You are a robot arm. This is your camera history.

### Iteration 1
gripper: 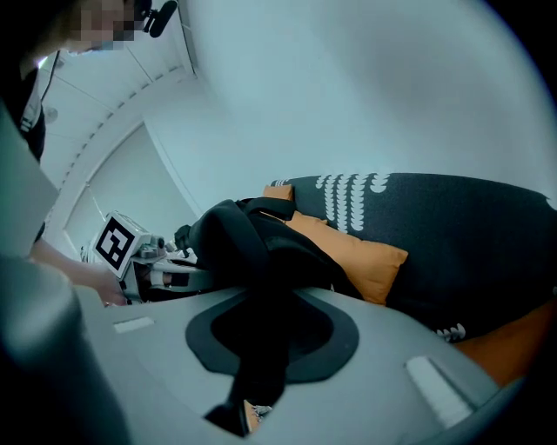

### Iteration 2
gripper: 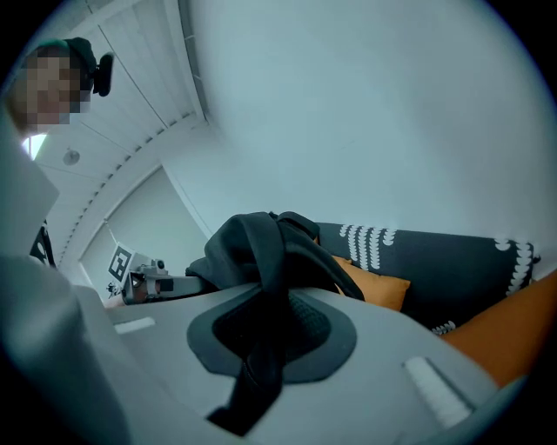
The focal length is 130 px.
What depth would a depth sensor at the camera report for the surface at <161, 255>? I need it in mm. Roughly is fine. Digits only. 1896
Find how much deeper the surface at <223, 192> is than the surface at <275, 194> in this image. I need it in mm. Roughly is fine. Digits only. 636
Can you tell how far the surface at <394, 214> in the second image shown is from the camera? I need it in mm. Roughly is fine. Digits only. 420
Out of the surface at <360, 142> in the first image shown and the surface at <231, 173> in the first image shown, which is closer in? surface at <360, 142> in the first image shown
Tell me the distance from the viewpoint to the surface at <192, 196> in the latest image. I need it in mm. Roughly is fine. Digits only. 1883
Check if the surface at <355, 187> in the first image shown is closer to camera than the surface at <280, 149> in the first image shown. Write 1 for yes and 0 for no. 1
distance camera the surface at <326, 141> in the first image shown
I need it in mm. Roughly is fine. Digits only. 430
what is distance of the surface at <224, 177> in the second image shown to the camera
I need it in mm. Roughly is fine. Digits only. 1957
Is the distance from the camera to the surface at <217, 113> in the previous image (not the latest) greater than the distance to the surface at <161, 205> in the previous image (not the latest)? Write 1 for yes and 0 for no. 0
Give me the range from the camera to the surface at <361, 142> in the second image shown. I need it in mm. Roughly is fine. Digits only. 387
